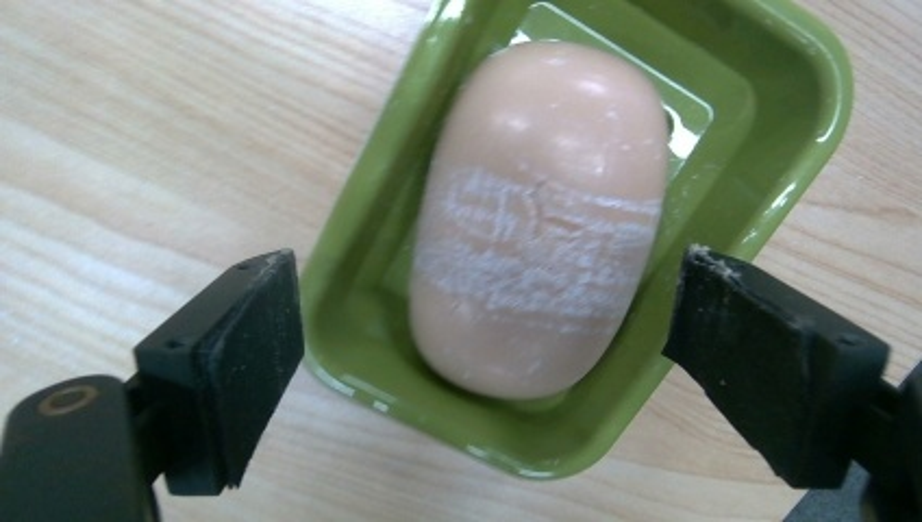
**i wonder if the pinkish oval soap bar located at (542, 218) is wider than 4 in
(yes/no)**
no

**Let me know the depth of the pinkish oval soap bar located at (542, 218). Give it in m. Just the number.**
0.107

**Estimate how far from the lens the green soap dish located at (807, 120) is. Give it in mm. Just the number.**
106

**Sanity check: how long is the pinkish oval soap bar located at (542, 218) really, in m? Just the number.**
0.087

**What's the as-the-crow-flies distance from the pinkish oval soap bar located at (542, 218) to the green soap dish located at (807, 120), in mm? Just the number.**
64

